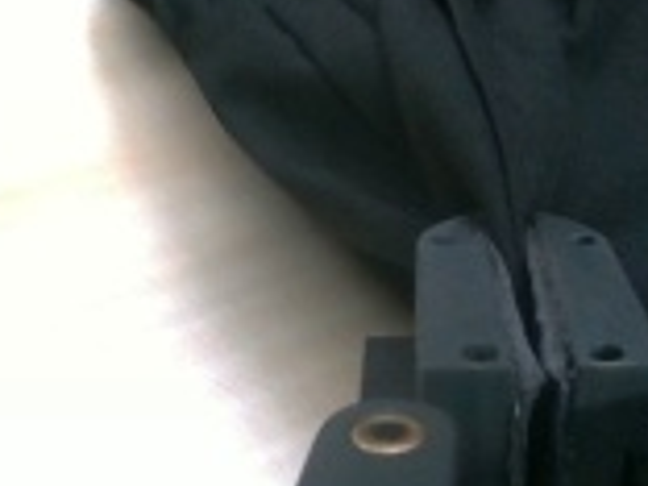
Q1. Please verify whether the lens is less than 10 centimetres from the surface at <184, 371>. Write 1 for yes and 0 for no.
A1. 0

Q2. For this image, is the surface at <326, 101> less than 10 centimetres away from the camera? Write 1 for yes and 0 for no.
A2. 0

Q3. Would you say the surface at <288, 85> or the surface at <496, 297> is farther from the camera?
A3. the surface at <288, 85>

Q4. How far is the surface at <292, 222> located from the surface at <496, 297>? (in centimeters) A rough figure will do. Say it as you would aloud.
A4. eight centimetres

